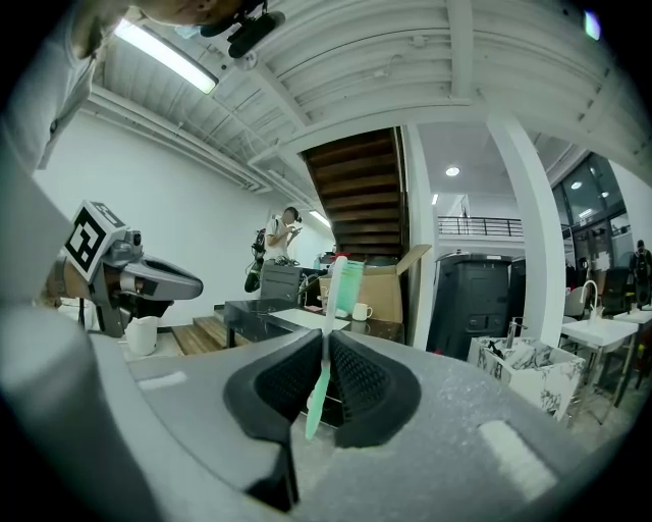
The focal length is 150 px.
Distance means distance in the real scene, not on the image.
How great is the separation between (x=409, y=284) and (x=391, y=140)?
1.796 meters

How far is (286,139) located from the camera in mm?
1513

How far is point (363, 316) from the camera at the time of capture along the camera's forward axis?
2.789 feet

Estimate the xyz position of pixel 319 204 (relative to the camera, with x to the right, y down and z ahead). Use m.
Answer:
(-0.172, -1.151, 3.286)

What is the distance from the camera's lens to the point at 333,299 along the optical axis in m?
0.103

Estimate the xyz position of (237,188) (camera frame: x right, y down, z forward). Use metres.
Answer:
(-1.586, -1.218, 2.381)

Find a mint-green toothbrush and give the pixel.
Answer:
[319, 399]

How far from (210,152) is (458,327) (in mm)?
3337

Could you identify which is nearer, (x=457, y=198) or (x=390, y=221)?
(x=390, y=221)

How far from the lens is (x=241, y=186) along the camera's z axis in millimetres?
2354

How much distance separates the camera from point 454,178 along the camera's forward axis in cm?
377.5

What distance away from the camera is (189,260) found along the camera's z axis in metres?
1.792

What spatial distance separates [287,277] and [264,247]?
0.650 meters

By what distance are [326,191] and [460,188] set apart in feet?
17.065

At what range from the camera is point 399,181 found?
1.757 meters

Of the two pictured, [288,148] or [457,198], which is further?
[457,198]

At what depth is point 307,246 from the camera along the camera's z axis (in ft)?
12.634

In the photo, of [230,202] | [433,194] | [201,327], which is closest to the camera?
[201,327]
